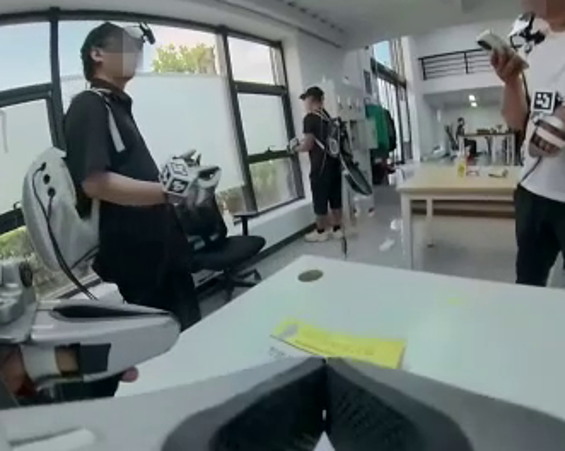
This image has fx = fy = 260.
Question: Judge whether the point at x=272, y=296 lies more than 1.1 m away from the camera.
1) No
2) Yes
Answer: 1) No

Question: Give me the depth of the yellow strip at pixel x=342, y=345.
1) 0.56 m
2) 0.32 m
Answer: 2) 0.32 m

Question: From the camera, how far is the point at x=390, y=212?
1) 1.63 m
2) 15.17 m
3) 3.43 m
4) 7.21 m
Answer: 3) 3.43 m

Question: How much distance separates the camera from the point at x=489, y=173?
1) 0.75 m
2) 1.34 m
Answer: 2) 1.34 m

